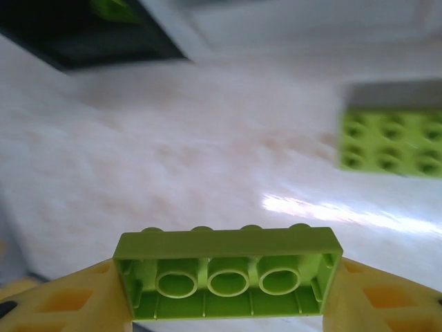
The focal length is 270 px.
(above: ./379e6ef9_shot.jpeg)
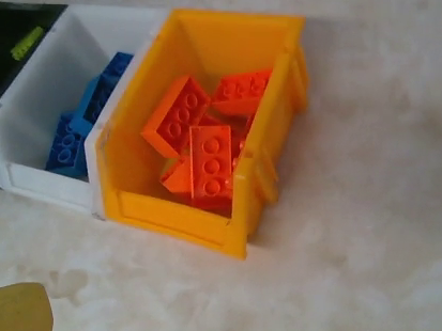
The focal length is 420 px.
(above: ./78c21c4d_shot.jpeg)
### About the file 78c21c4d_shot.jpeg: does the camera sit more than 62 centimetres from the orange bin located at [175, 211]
no

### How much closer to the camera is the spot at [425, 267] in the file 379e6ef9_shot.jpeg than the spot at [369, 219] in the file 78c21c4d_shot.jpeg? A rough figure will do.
14 centimetres

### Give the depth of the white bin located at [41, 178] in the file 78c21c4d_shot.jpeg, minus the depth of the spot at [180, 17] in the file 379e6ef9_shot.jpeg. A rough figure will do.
24 centimetres

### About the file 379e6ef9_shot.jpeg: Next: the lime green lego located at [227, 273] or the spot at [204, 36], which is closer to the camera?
the lime green lego located at [227, 273]

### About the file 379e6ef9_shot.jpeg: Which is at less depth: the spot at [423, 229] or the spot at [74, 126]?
the spot at [423, 229]

